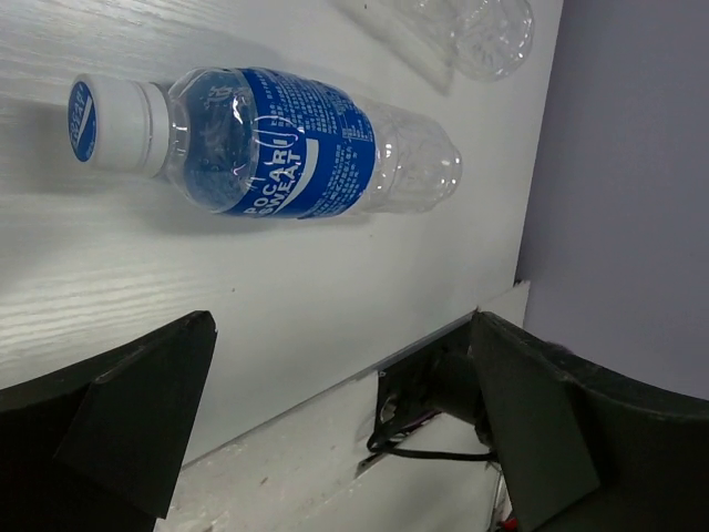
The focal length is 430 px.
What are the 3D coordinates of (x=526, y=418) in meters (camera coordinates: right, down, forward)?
(0.040, 0.035, 0.103)

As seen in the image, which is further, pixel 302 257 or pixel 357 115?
pixel 302 257

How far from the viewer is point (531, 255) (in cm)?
66.4

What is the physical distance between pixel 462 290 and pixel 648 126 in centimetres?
33.5

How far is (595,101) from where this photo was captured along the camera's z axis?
1.893ft

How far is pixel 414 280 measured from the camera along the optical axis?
38.7cm

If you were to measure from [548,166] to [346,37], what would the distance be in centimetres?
46.9

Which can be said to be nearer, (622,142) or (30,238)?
(30,238)

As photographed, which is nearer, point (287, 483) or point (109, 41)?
point (109, 41)

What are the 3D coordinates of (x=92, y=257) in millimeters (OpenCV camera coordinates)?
(-107, -6, 173)

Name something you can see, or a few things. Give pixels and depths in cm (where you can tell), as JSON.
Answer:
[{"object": "blue label", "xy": [277, 145], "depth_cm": 15.7}, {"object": "plain clear bottle", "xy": [471, 29]}]

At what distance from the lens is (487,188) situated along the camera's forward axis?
18.43 inches

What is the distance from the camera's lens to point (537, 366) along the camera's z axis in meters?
0.096

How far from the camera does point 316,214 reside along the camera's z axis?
0.202 meters

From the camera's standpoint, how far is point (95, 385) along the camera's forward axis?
8.5cm

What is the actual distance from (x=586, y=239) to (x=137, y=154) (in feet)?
2.028

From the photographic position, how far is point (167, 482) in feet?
0.379

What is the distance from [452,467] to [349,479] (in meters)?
0.272
